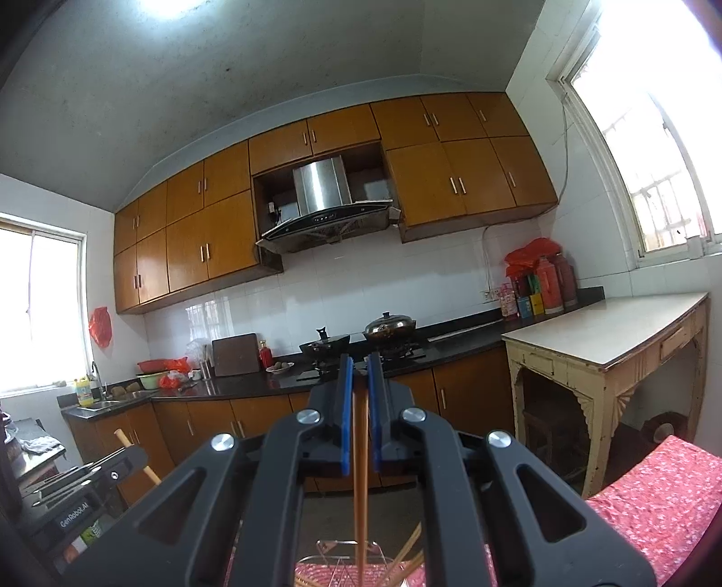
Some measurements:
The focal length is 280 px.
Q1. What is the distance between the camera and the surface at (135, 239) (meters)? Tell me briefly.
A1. Measured from the camera, the surface at (135, 239) is 1.761 meters away.

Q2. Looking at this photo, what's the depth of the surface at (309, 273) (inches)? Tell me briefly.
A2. The z-distance from the camera to the surface at (309, 273) is 77.7 inches.

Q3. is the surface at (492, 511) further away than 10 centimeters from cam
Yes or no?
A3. no

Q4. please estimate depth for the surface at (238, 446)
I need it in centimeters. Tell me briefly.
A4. In camera coordinates, the surface at (238, 446) has a depth of 6.4 centimeters.

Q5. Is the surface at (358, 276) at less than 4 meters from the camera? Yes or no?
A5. yes

